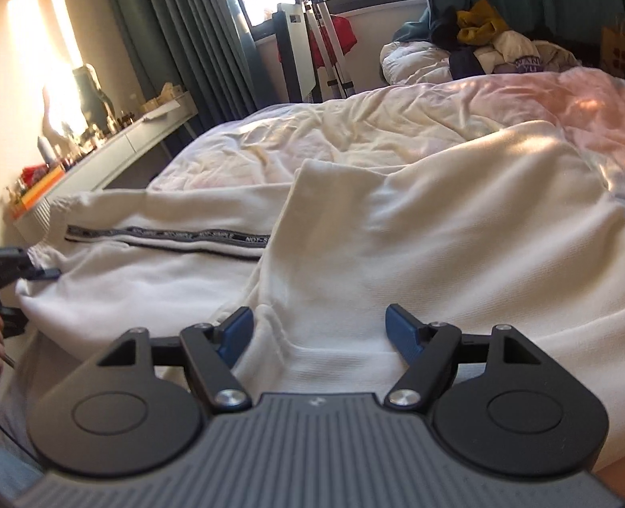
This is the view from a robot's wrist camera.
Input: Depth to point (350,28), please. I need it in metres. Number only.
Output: 1.150
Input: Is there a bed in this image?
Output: Yes.
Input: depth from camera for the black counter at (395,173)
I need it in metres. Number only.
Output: No black counter in view.
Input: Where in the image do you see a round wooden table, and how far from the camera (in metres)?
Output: Not in the image.
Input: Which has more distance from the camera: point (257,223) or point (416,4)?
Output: point (416,4)
